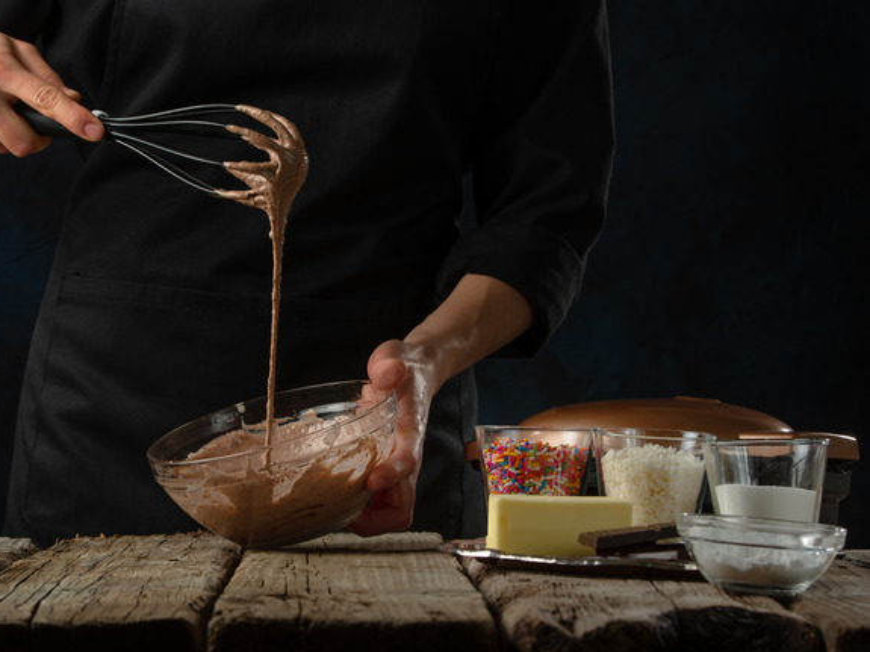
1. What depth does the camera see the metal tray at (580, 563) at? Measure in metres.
The depth of the metal tray at (580, 563) is 1.2 m.
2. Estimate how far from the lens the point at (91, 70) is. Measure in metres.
The image puts the point at (91, 70) at a depth of 1.7 m.
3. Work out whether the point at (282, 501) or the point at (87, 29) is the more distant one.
Of the point at (282, 501) and the point at (87, 29), the camera is farther from the point at (87, 29).
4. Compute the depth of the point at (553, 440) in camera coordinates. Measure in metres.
The camera's distance to the point at (553, 440) comes out to 1.5 m.
